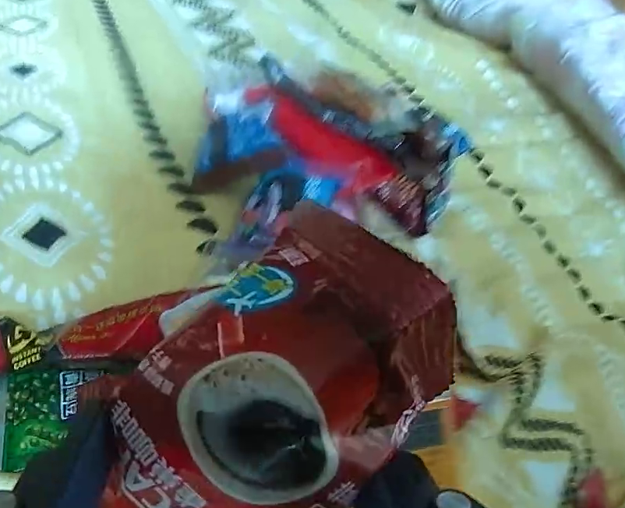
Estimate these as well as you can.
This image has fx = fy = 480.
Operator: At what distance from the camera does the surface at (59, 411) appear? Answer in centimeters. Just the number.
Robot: 15.8
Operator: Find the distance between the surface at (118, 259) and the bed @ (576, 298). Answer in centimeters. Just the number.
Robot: 37.8
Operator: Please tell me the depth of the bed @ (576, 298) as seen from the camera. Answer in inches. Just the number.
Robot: 15.3
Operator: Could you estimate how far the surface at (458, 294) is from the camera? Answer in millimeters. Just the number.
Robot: 322
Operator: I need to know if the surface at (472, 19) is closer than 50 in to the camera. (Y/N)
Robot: Y
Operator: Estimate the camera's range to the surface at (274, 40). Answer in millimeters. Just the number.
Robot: 530
